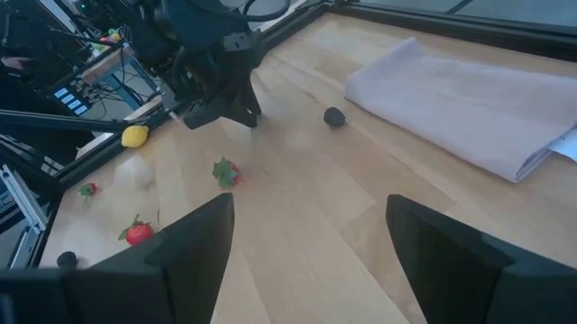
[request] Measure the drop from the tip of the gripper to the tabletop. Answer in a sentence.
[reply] The tips are 15.6 centimetres up.
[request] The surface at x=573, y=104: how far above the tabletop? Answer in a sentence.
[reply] Its height is 2.3 centimetres.
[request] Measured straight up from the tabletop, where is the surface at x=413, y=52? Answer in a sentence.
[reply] It's 1.7 centimetres up.
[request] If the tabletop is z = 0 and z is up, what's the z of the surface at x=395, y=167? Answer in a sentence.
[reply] Its height is 0.0 centimetres.
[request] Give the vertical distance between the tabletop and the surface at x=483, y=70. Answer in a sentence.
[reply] It's 1.9 centimetres up.
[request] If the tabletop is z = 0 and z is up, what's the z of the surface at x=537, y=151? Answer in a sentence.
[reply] It's 1.8 centimetres up.
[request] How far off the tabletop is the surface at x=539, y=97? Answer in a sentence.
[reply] It's 1.9 centimetres up.
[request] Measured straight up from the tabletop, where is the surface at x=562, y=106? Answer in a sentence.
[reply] Its height is 2.1 centimetres.
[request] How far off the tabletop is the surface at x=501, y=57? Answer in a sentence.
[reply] Its height is 0.0 centimetres.
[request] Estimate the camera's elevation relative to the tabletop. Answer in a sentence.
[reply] The camera is at 24.2 centimetres.
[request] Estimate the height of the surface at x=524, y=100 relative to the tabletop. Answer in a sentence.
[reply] Its height is 1.6 centimetres.
